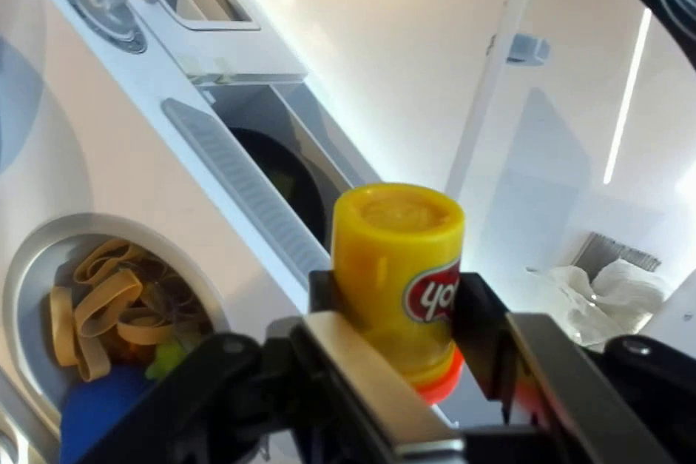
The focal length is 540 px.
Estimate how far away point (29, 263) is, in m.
0.328
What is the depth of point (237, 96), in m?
0.471
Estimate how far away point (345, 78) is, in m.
0.667
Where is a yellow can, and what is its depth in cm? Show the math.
Location: (399, 220)
Opposite edges: (335, 280), (456, 290)
Span in pixels = √((456 − 335)² + (290 − 280)²) = 121 px
Actual span ≈ 3.3 cm
Depth = focal length × actual span / span in pixels = 540 × 3.3 / 121 = 14.7 cm
